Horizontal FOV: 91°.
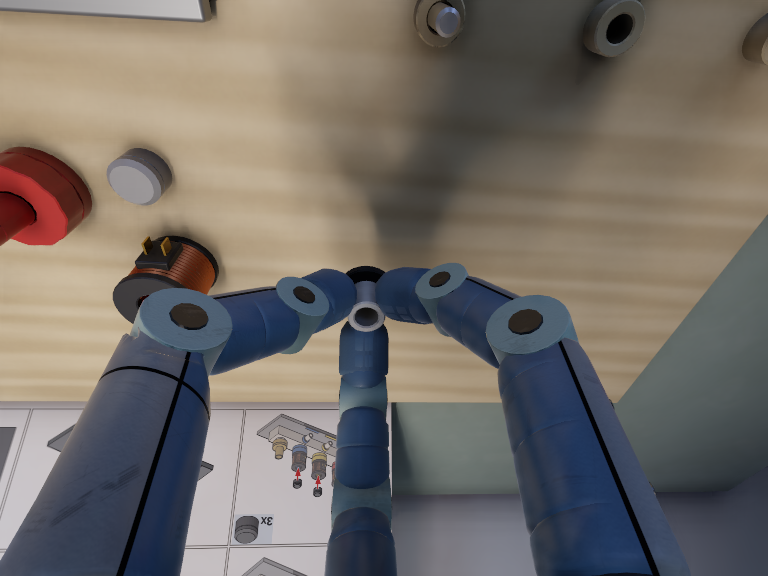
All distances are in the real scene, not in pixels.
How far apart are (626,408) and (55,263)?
408mm

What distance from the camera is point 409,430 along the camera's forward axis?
33.0 centimetres

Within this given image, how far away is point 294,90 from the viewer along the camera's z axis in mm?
142

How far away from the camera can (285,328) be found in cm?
9.5

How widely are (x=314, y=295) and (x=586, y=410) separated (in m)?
0.073

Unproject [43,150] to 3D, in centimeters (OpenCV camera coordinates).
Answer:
(-13.9, -5.6, 15.4)

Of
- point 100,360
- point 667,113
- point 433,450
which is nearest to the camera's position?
point 667,113

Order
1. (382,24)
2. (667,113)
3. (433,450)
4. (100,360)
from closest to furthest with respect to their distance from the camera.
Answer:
(382,24) < (667,113) < (100,360) < (433,450)

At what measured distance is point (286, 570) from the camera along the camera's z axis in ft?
0.814

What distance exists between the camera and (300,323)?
0.101 m

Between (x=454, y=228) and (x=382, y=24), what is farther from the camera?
(x=454, y=228)

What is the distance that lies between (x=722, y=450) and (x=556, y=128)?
41.1 centimetres

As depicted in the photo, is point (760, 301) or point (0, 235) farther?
point (760, 301)

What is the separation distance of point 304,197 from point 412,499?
0.386 metres

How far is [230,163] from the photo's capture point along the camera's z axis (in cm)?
16.0

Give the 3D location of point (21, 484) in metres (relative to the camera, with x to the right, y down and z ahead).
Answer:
(-0.246, 0.134, 0.255)

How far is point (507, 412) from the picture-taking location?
0.231 ft

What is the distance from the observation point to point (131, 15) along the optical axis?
118 millimetres

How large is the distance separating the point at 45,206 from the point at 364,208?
128 mm

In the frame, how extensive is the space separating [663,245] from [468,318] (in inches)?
6.40

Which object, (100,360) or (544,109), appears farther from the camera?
(100,360)

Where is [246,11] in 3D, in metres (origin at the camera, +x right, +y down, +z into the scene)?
(-0.046, -0.093, 0.126)

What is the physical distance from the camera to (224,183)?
16.5cm
